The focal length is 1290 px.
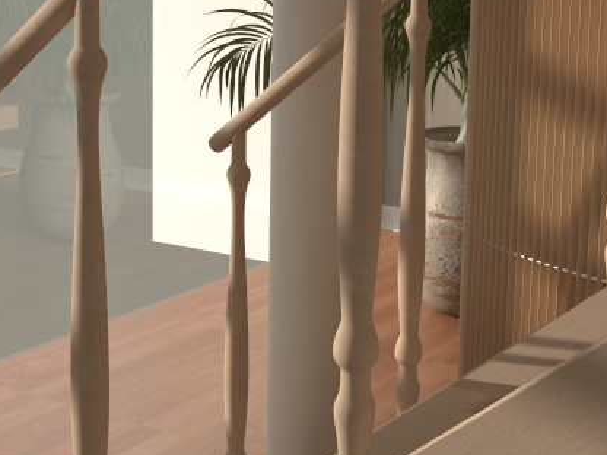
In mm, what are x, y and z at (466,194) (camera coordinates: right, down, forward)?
(366, -75, 2910)

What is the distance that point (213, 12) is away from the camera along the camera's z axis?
5.16 meters

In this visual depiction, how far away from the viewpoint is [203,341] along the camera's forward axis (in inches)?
193

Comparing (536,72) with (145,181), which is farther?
(145,181)

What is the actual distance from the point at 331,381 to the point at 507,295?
507 mm

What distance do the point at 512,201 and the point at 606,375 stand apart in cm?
141

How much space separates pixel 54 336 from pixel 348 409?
11.4 ft

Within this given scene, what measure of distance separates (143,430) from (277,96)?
1717mm

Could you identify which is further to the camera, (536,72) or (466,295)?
(466,295)

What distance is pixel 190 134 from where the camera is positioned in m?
5.39

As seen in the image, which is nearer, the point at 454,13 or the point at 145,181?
the point at 454,13

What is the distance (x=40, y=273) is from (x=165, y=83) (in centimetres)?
96

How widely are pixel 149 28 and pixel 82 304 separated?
136 inches

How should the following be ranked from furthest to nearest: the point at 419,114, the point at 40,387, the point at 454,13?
1. the point at 454,13
2. the point at 40,387
3. the point at 419,114

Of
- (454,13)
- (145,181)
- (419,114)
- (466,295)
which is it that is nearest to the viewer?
(419,114)

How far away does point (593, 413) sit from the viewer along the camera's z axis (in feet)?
4.45

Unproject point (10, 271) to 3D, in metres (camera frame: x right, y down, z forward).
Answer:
(-1.04, 0.15, 4.63)

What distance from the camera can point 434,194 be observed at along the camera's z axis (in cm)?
512

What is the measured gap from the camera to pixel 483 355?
2.91 meters

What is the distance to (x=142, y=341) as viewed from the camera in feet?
16.0

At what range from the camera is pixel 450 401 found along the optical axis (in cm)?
195

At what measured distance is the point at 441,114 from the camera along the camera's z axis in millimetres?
6473

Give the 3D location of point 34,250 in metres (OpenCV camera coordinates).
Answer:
(-0.97, 0.08, 4.71)
